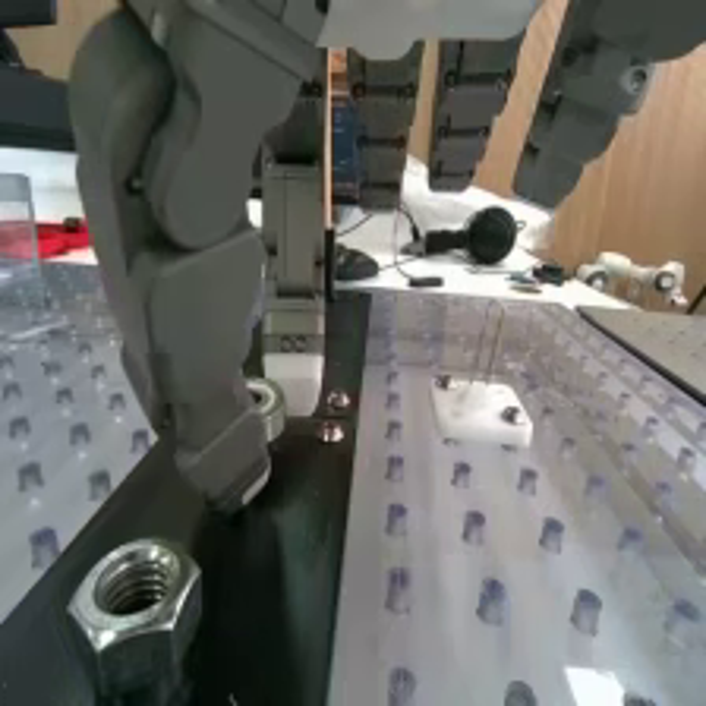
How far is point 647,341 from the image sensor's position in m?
0.316

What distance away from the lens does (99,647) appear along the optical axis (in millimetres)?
65

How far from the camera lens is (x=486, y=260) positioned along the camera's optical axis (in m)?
0.940

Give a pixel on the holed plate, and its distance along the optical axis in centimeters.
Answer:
(471, 606), 10.7 centimeters

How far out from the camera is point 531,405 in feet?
0.686

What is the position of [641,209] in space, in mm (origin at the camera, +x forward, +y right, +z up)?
(2428, 1610, 606)

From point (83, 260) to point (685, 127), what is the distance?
286.8 centimetres

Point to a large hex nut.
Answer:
[133, 606]

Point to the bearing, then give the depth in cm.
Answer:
(272, 408), 13.6 cm

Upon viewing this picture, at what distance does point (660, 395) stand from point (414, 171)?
2.857ft

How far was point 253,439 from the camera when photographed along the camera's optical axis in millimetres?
98

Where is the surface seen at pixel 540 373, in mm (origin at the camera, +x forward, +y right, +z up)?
(245, 104, -9)

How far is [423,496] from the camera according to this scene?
143mm

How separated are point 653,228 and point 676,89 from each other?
548 millimetres

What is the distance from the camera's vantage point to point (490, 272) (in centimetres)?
87.3

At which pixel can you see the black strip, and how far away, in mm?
(291, 584), 101 mm

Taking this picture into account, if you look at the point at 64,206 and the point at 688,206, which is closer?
the point at 64,206

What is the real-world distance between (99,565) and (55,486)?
0.253ft

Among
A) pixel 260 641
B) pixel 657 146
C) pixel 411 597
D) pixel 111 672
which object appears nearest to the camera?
pixel 111 672

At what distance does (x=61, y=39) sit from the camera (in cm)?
235.4

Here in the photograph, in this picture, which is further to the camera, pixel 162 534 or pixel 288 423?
pixel 288 423
